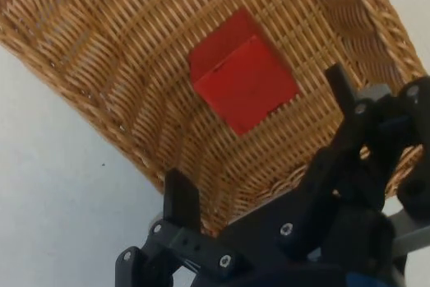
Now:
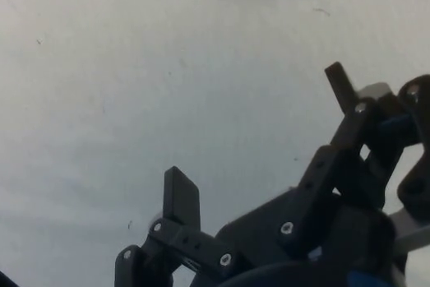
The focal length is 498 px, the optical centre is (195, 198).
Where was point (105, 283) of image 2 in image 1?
out of view
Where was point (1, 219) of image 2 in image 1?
out of view
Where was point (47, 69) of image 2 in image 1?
out of view
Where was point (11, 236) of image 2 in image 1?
out of view
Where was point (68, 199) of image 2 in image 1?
out of view
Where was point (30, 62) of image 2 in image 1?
out of view
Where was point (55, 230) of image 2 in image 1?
out of view
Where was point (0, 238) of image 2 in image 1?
out of view
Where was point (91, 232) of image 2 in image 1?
out of view
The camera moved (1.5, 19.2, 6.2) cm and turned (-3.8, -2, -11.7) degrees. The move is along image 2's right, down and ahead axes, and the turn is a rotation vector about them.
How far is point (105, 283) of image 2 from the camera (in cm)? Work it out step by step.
Same point in image 1: out of view, so can't triangulate
Estimated depth ≈ 72.1 cm
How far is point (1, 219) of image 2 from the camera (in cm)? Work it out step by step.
Same point in image 1: out of view, so can't triangulate
Estimated depth ≈ 65.1 cm
